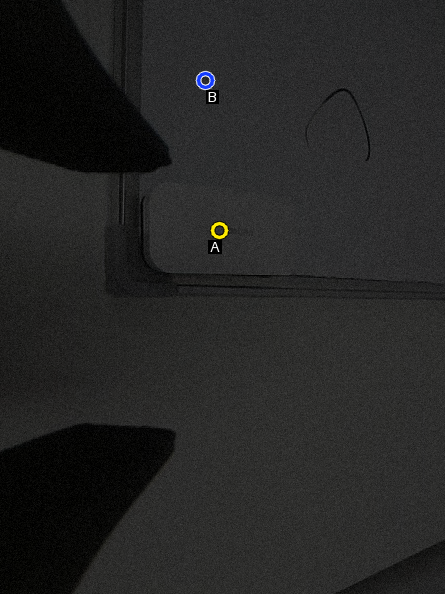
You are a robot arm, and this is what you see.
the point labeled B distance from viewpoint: 39 centimeters.
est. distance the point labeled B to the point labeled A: 11 centimeters.
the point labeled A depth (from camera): 39 centimeters.
